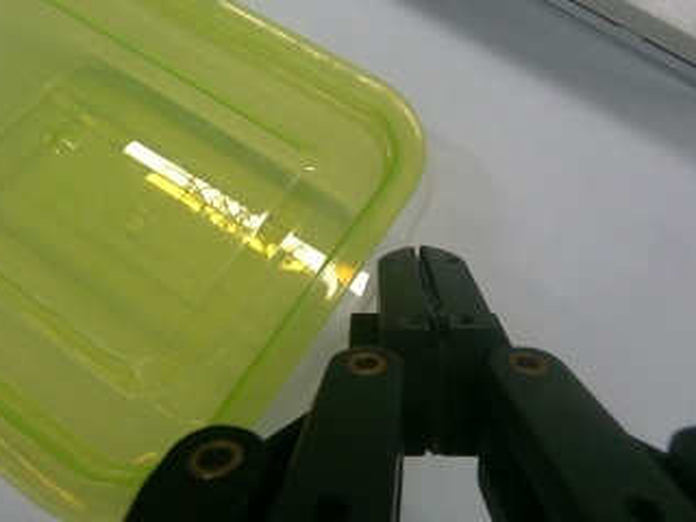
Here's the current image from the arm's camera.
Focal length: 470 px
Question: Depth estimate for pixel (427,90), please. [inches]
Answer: 7.1 inches.

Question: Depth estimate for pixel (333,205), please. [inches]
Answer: 6.5 inches.

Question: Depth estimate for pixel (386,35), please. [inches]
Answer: 7.4 inches.

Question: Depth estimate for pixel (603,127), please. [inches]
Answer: 6.8 inches.

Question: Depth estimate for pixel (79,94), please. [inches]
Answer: 7.0 inches.

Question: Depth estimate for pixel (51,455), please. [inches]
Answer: 4.7 inches.

